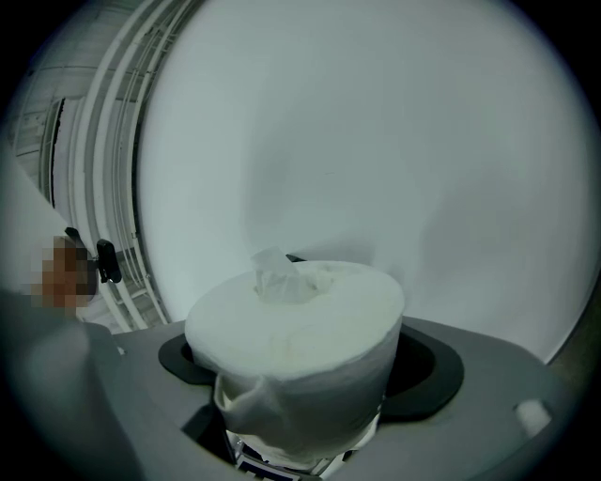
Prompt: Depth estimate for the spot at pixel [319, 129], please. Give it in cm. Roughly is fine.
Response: 16cm

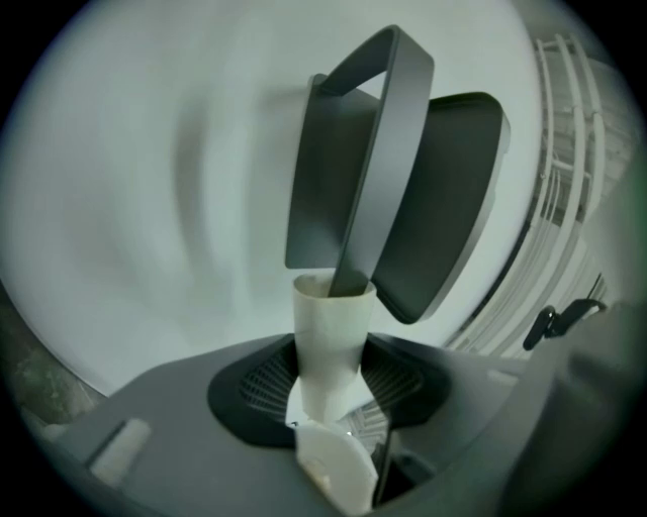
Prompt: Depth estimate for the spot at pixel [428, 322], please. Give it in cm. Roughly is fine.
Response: 36cm

